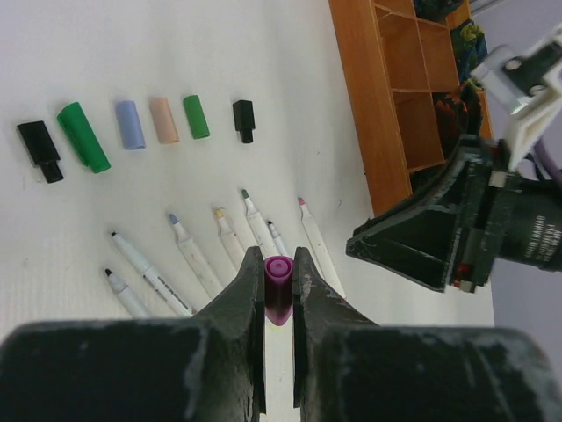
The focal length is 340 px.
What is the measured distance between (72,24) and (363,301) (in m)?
0.339

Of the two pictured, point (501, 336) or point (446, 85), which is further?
point (446, 85)

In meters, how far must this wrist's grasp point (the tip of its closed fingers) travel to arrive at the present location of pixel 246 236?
0.131

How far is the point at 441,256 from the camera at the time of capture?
0.790 ft

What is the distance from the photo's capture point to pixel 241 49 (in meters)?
0.288

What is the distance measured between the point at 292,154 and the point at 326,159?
0.144 feet

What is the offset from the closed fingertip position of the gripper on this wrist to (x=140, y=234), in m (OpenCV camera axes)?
(-0.093, -0.003, 0.076)

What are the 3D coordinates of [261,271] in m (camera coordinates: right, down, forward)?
(-0.008, 0.020, 0.113)

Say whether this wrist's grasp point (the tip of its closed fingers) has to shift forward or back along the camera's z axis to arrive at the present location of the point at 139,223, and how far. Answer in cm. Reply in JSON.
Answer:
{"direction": "forward", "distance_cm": 7.6}

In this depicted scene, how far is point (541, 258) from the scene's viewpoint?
21.3 cm

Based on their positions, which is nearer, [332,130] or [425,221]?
[425,221]

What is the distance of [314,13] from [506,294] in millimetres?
583

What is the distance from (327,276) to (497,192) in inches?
6.78

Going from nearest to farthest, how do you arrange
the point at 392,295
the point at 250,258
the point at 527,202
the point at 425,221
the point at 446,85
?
1. the point at 250,258
2. the point at 527,202
3. the point at 425,221
4. the point at 392,295
5. the point at 446,85

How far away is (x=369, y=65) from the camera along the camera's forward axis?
0.347 metres

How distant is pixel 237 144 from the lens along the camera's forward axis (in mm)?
278

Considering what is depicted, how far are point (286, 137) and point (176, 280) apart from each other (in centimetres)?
15.7

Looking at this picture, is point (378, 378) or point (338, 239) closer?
point (378, 378)

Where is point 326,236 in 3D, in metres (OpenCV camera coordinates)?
(0.039, 0.025, 0.335)

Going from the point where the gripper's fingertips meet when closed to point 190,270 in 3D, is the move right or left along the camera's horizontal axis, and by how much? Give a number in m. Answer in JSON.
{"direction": "left", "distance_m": 0.066}

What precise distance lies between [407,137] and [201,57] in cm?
27.0

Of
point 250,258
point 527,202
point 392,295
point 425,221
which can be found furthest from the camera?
point 392,295

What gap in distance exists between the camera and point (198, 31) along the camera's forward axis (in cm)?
26.4

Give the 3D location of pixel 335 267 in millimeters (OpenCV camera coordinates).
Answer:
(48, 56, 338)

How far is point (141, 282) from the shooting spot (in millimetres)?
222

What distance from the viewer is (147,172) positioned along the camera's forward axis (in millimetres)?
231

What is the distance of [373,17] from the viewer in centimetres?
33.3
